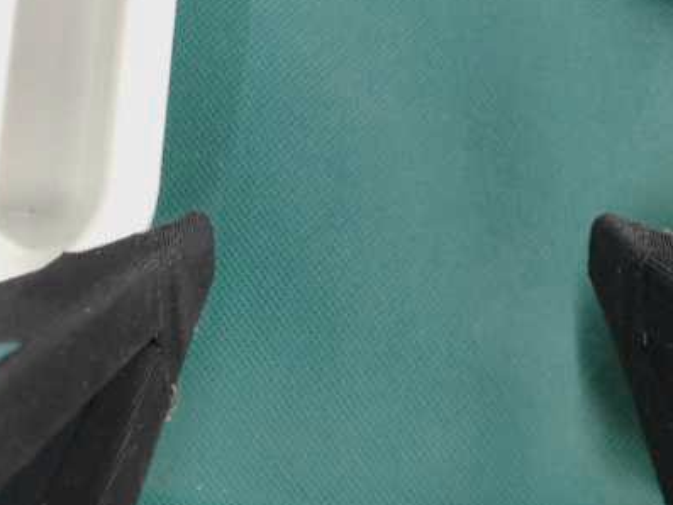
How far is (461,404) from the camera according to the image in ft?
0.801

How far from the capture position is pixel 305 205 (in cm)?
24.5

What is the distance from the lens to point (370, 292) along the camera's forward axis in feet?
0.803

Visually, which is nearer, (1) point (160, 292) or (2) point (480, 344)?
(1) point (160, 292)

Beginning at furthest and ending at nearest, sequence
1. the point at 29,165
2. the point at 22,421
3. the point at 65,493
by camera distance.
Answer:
the point at 29,165
the point at 65,493
the point at 22,421

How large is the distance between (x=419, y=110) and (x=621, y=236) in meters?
0.108

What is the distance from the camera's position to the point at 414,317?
24.5cm

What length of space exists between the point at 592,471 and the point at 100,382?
0.150 meters

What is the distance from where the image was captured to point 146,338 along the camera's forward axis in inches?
5.57

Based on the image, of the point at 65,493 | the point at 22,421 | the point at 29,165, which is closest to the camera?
the point at 22,421

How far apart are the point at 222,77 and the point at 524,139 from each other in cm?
7.1

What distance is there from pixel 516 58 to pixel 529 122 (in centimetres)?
1.6

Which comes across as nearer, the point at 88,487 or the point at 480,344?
the point at 88,487

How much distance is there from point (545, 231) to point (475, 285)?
21 millimetres

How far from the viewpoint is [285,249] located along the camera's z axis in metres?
0.244

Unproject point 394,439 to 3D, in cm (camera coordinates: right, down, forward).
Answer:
(1.3, 4.2, 24.3)

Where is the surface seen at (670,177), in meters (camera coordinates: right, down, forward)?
(0.078, -0.018, 0.250)

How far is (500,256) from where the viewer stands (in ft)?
0.810

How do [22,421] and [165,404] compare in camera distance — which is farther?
[165,404]

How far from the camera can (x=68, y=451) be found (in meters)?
0.136

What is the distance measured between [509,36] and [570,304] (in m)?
0.064

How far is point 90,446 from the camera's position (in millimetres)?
137

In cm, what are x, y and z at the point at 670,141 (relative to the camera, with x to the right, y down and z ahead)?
(7.9, -2.6, 25.1)
